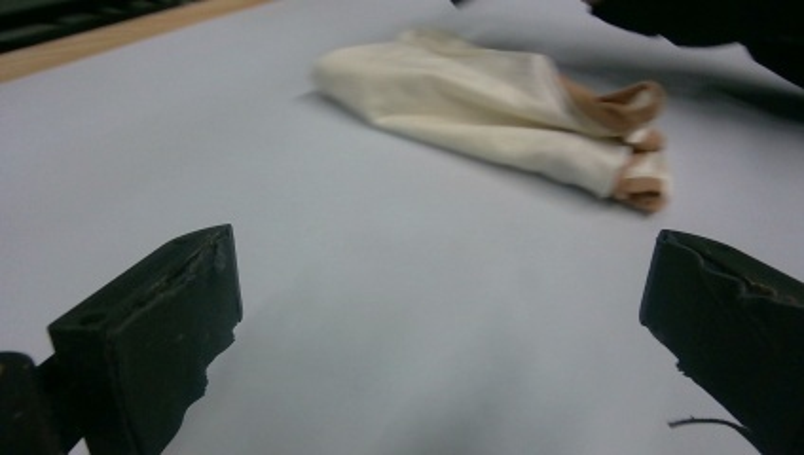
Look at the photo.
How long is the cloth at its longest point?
226 mm
